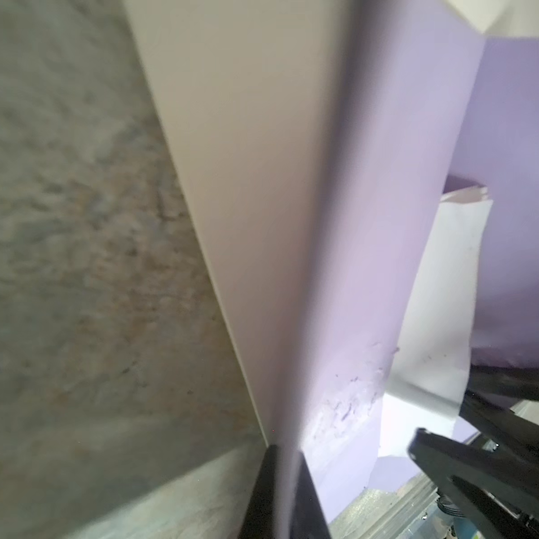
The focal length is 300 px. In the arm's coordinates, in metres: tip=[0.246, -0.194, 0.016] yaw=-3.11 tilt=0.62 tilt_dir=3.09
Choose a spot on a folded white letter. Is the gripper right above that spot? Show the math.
Folded white letter: pixel (438, 303)
Spot straight below the gripper: (255, 436)
Error right in the image ≈ 0.066 m
Error up in the image ≈ 0.034 m
Image right, in the arm's axes = (cos(yaw), sin(yaw)) = (cos(-3.11), sin(-3.11)) = (-1.000, -0.032)
Image up, in the arm's axes = (-sin(yaw), cos(yaw)) = (0.032, -1.000)
Move = error right × image right + error up × image up = 0.066 × (-1.000, -0.032) + 0.034 × (0.032, -1.000) = (-0.065, -0.036) m
Goal = tip + move = (0.246, -0.194) + (-0.065, -0.036) = (0.181, -0.230) m
Length of the move = √((-0.065)² + (-0.036)²) = 0.074 m
Lined up (within 0.02 m)? 0.074 ≥ 0.02, so no
